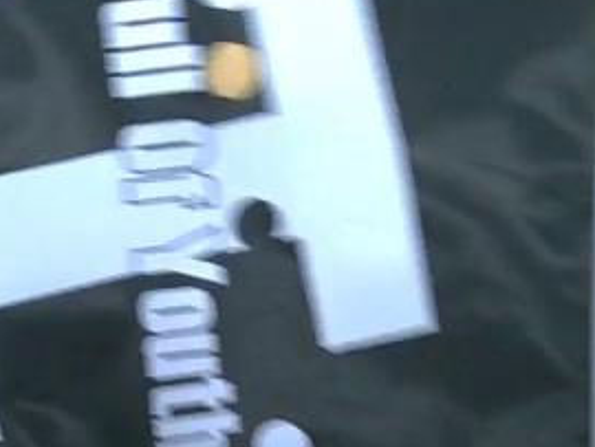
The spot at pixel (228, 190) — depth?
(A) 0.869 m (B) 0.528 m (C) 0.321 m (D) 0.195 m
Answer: D
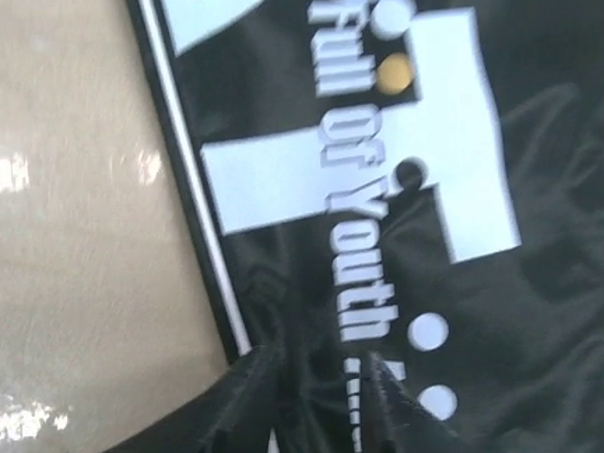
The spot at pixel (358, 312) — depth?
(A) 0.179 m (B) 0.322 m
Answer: A
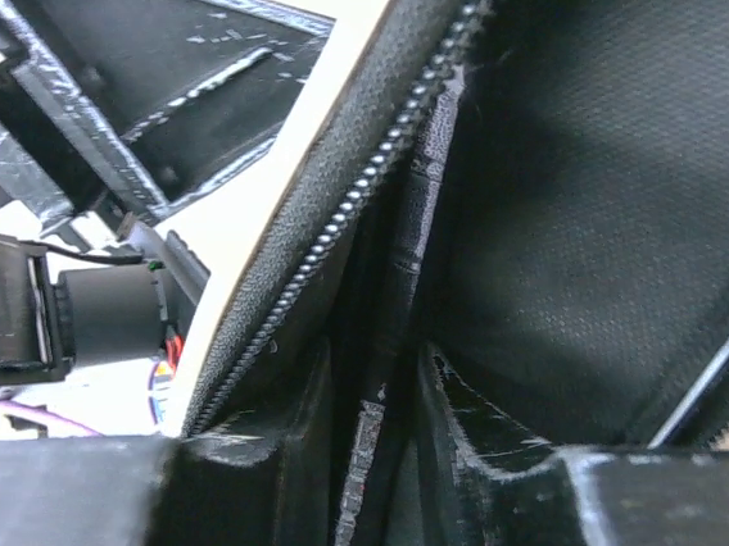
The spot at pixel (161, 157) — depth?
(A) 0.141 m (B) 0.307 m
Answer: A
